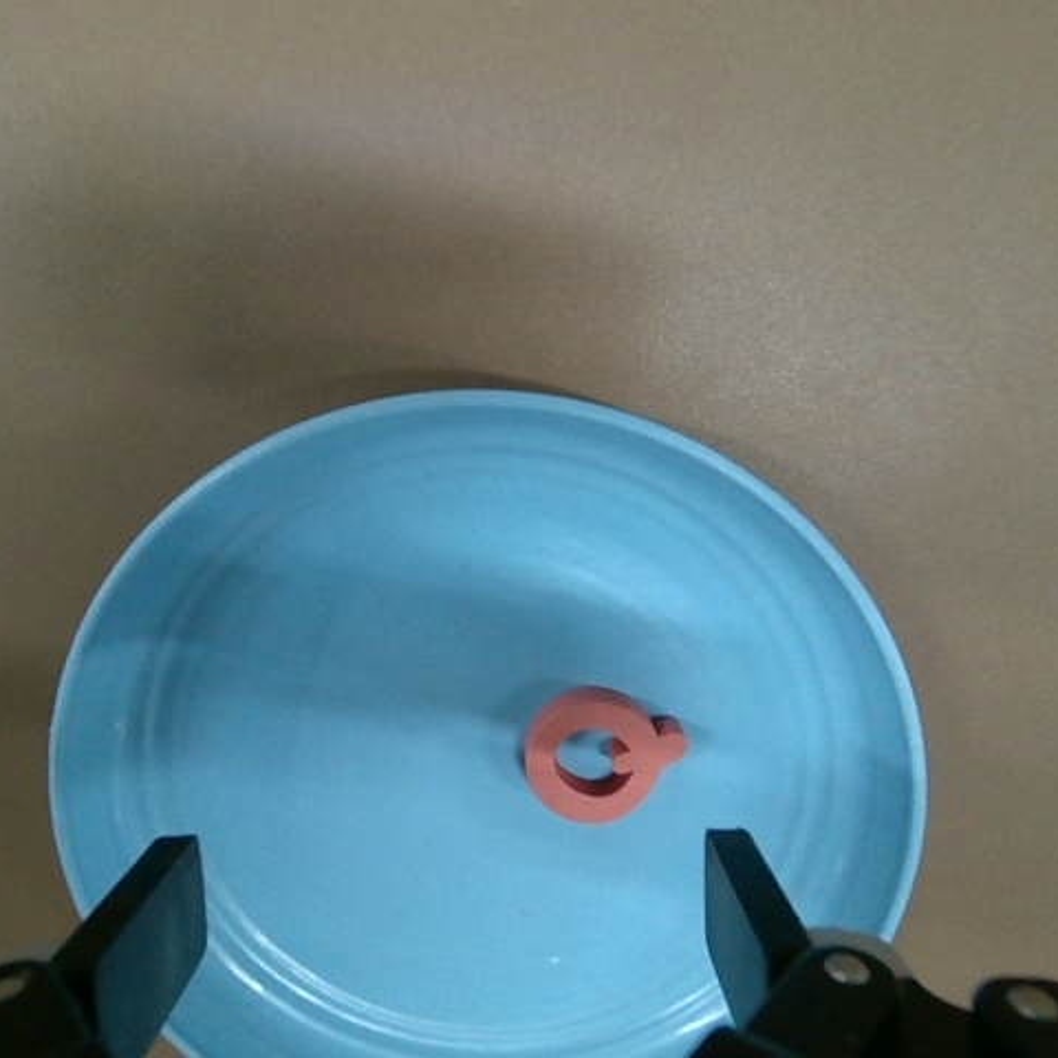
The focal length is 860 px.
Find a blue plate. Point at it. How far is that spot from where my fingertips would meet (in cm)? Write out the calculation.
Where the fingertips would meet: pixel (456, 843), depth: about 16.4 cm
Blue plate: pixel (355, 660), depth: about 20.3 cm
Ahead = object depth - fingertip depth = 20.3 - 16.4 = 3.9 cm
Right of the fingertips: about -2.6 cm
Down from the fingertips: about -2.9 cm
Total distance = sqrt(ahead^2 + right^2 + down^2) = sqrt(3.9^2 + (-2.6)^2 + (-2.9)^2) = 5.5 cm
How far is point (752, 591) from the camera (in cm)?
19.3
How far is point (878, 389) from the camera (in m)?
0.19
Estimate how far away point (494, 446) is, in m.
0.18
